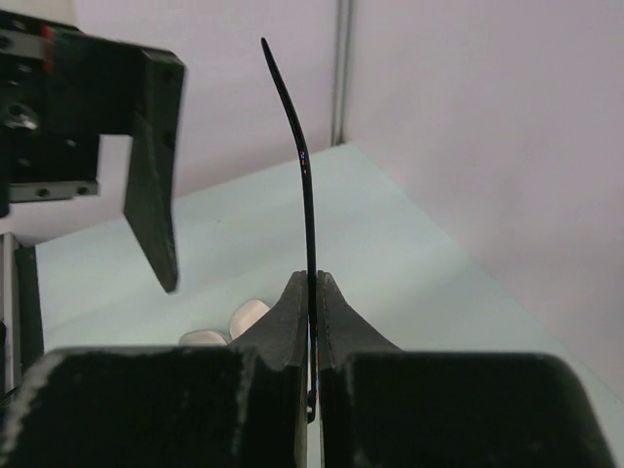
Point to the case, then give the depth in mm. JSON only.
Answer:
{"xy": [239, 317], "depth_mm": 603}

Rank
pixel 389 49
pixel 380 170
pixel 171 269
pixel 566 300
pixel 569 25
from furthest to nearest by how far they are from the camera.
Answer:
1. pixel 380 170
2. pixel 389 49
3. pixel 566 300
4. pixel 569 25
5. pixel 171 269

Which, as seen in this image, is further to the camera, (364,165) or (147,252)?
(364,165)

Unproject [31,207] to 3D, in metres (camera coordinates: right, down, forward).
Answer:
(-0.543, -0.056, 0.719)

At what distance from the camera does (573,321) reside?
0.553 metres

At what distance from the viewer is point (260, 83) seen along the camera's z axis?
2.585ft

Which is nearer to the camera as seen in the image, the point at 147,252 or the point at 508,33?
the point at 147,252

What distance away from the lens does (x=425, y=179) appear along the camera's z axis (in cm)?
74.2

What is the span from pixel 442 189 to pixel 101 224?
66.7cm

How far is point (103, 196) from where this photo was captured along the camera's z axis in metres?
0.774

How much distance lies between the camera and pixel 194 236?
28.91 inches

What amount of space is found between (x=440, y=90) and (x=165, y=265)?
1.870 ft

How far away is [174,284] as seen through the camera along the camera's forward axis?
209mm

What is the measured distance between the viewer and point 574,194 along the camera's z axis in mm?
486

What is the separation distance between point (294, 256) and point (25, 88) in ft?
1.753

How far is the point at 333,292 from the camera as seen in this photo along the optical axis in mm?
117

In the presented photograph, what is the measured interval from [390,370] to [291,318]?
0.065 m

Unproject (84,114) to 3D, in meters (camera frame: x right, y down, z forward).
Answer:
(-0.125, -0.065, 0.202)
